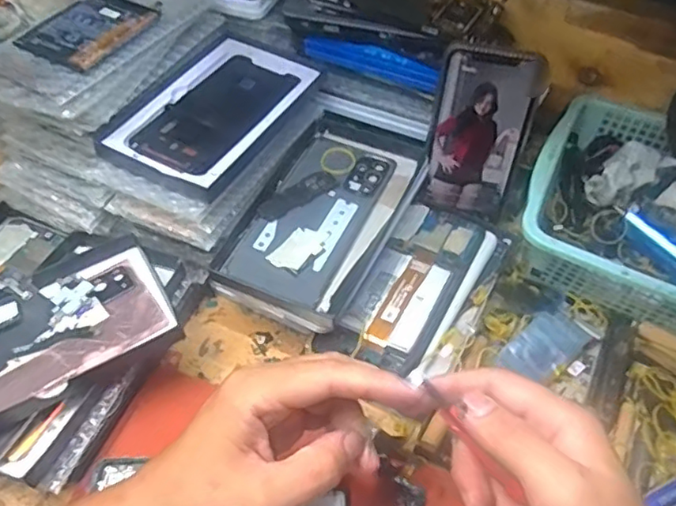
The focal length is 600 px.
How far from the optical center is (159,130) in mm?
442

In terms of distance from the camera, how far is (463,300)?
44.8cm

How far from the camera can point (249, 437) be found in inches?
11.10

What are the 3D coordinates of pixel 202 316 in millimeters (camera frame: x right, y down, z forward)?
(-106, 49, 463)

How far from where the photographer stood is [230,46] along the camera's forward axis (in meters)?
0.51

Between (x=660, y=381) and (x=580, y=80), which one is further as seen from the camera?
(x=580, y=80)

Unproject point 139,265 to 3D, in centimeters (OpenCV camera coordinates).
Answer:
(-14.4, 0.9, 43.4)

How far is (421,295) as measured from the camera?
0.44 meters

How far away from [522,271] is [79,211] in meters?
0.35

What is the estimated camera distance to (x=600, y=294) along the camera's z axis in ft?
1.48

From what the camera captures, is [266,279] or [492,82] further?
[492,82]

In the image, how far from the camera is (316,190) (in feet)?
1.51

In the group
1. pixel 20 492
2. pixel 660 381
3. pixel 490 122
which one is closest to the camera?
pixel 20 492

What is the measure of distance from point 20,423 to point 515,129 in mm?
404

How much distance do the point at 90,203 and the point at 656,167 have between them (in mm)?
448

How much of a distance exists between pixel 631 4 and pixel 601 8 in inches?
0.84

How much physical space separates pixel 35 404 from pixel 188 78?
0.27 m

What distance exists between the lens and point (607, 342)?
0.46 meters

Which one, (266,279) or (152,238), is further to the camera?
(152,238)

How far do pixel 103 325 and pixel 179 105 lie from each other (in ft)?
0.58

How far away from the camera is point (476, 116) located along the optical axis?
474 millimetres

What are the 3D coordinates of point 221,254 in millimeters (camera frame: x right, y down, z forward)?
(-83, 1, 430)

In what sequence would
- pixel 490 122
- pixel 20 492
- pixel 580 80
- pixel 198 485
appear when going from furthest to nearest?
pixel 580 80, pixel 490 122, pixel 20 492, pixel 198 485
